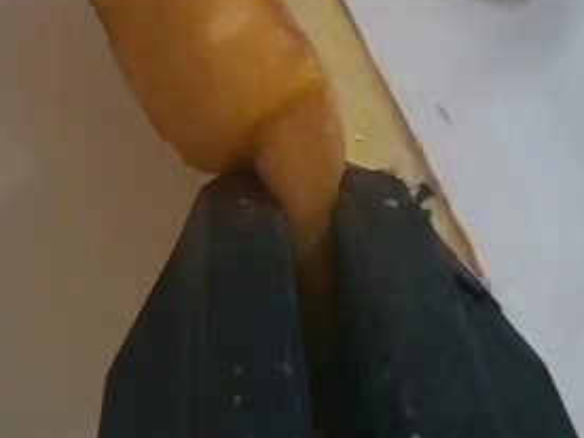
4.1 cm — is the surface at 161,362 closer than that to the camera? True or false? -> False.
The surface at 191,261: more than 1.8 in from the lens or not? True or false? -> True.
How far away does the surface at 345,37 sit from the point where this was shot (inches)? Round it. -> 4
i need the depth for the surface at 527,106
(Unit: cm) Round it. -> 32
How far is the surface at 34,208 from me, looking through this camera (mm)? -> 156
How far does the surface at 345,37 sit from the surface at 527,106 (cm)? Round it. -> 23
